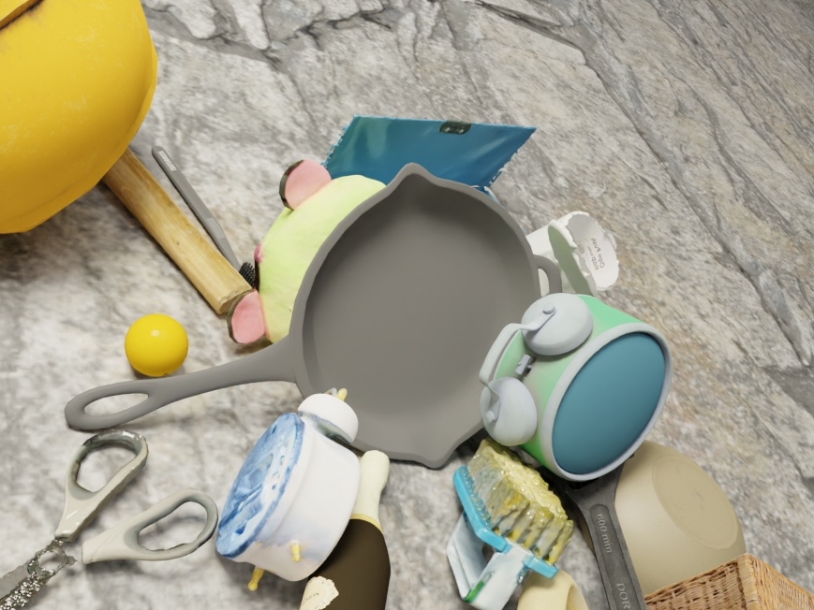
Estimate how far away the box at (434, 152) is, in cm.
75.7
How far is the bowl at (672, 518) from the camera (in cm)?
67.1
